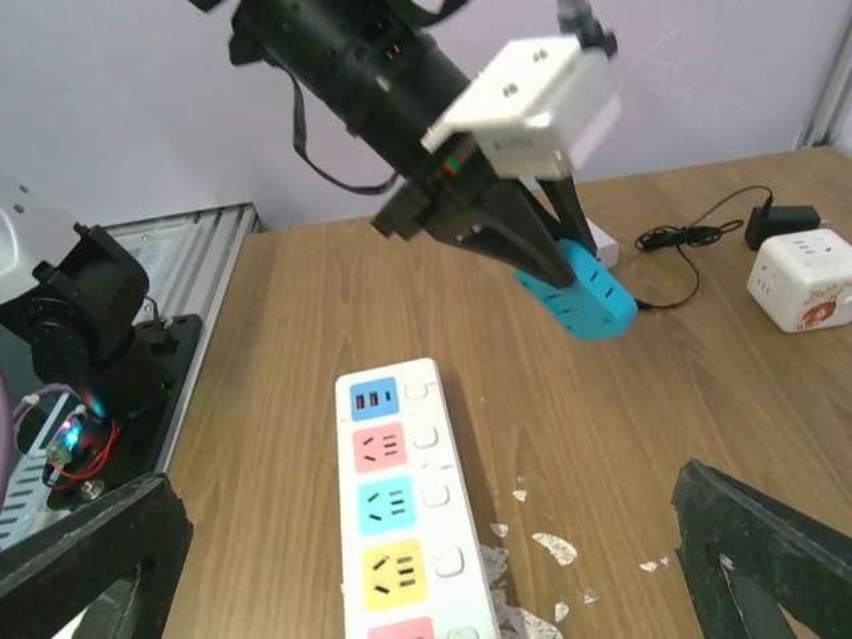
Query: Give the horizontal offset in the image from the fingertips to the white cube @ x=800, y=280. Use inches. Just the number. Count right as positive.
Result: 10.7
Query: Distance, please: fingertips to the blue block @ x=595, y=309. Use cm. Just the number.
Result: 21.4
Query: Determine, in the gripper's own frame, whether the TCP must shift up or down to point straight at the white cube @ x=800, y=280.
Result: down
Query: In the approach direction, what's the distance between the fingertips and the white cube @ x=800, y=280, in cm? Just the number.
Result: 28.1
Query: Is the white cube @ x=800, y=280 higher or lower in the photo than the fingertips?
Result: higher
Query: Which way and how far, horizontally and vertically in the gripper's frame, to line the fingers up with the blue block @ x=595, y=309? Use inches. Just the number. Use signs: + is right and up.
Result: (3.6, -1.9)
